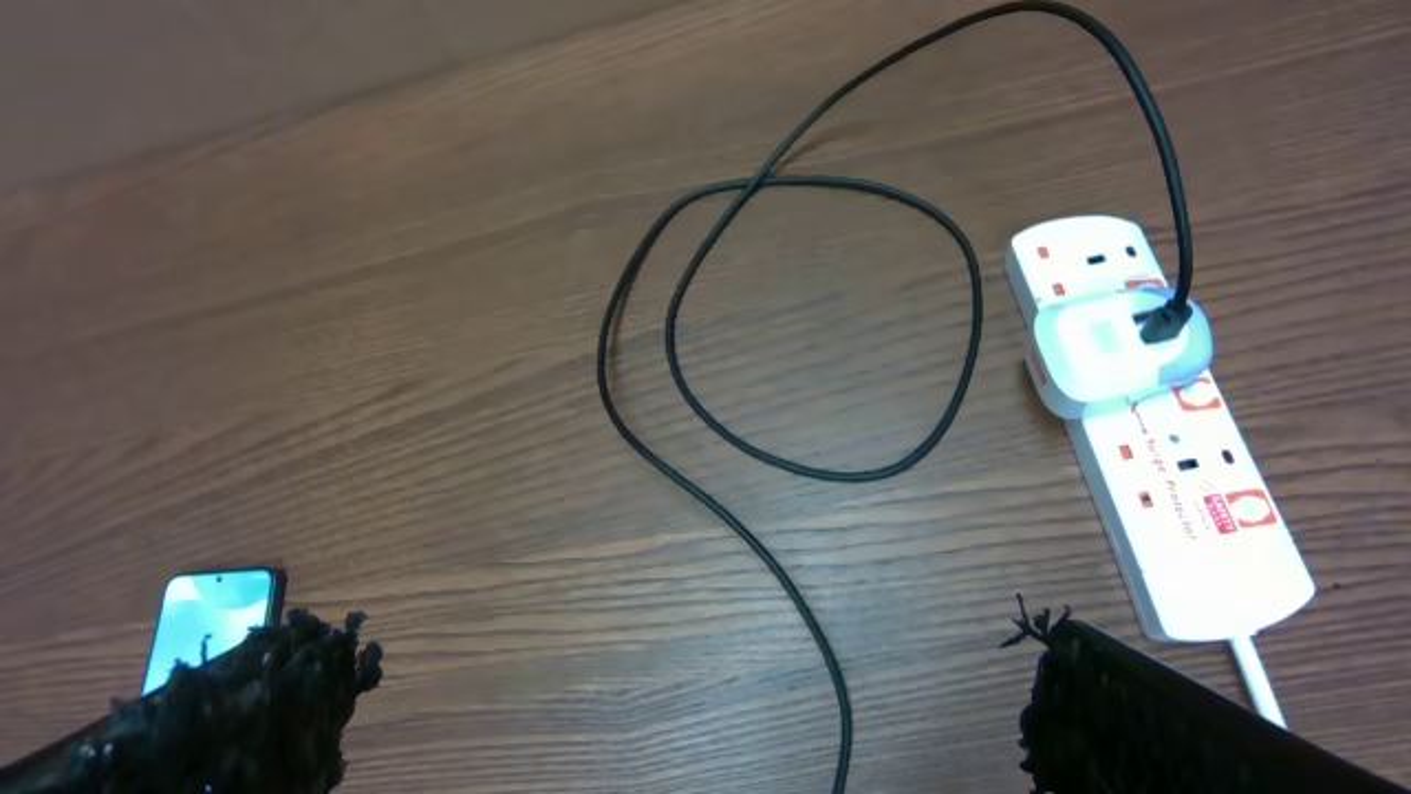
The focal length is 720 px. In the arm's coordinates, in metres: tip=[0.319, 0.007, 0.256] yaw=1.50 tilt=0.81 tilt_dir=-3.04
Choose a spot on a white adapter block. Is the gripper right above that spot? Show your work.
White adapter block: at (1114, 349)
Going straight down, the gripper lands at: (802, 663)
Offset right in the image ≈ 0.141 m
Offset up in the image ≈ 0.126 m
Image right, in the arm's axes = (cos(yaw), sin(yaw)) = (cos(1.50), sin(1.50)) = (0.071, 0.997)
Image up, in the arm's axes = (-sin(yaw), cos(yaw)) = (-0.997, 0.071)
Move = offset right × image right + offset up × image up = 0.141 × (0.071, 0.997) + 0.126 × (-0.997, 0.071) = (-0.116, 0.150) m
Goal = tip + move = (0.319, 0.007) + (-0.116, 0.150) = (0.203, 0.157) m
Distance to move = √((-0.116)² + 0.150²) = 0.190 m
Lined up (within 0.02 m)? 0.190 ≥ 0.02, so no
